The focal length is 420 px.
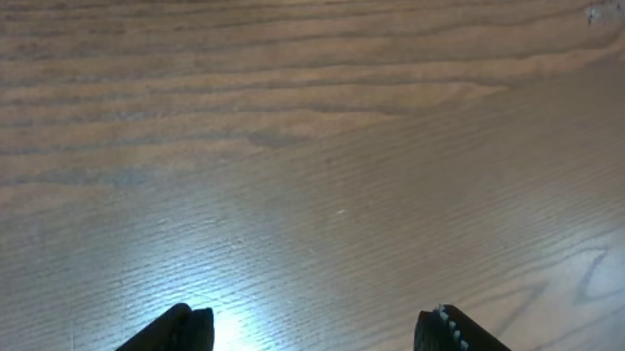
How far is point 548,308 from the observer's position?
1.260 feet

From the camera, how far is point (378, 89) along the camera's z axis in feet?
0.938

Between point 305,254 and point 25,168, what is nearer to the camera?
point 25,168

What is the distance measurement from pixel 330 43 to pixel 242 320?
0.184 m

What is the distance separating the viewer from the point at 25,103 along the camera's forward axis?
0.687 feet

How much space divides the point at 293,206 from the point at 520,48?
0.220 m

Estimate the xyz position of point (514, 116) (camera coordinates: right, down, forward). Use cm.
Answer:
(16.3, -4.8, 33.7)

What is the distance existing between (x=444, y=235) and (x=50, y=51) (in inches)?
11.05

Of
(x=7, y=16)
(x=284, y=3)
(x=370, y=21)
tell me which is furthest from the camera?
(x=370, y=21)

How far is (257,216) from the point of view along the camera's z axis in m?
0.264

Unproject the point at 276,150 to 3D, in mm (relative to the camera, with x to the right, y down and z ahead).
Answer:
(-22, -16, 263)

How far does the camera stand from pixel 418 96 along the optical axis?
11.77 inches

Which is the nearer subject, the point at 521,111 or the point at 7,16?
the point at 7,16

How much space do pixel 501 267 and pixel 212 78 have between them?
0.908 feet

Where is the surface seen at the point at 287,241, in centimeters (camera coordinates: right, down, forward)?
(-1.6, 4.2, 27.3)

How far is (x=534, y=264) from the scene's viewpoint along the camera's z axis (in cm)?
36.8

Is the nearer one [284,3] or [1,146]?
[1,146]

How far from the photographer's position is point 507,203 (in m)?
0.345

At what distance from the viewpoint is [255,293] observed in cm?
27.0

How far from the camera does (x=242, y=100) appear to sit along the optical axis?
251mm

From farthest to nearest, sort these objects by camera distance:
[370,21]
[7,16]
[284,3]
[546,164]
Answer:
[546,164]
[370,21]
[284,3]
[7,16]

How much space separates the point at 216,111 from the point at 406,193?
0.478 ft

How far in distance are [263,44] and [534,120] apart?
23.4 centimetres
